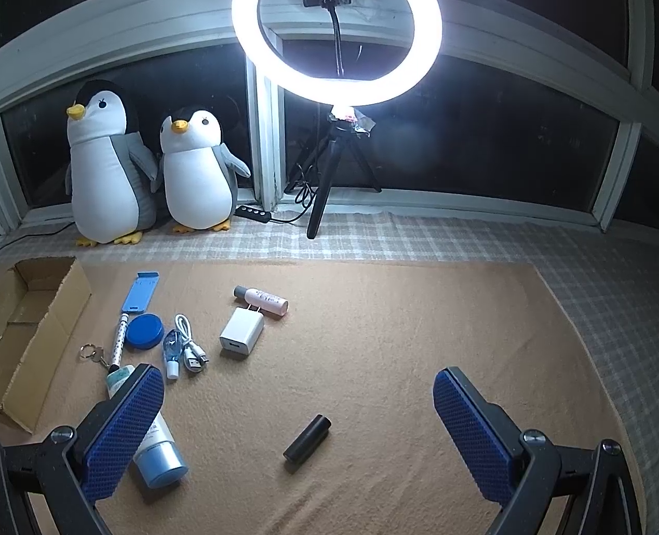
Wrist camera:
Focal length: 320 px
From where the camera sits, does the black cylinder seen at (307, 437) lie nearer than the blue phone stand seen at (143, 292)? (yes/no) Yes
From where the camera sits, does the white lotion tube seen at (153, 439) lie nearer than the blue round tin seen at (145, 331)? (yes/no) Yes
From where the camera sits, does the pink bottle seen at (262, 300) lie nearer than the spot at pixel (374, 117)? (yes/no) Yes
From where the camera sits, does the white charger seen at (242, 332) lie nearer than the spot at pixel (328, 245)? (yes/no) Yes
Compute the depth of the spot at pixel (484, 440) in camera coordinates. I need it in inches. 2.9 in
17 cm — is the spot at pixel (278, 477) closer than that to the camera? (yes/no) No
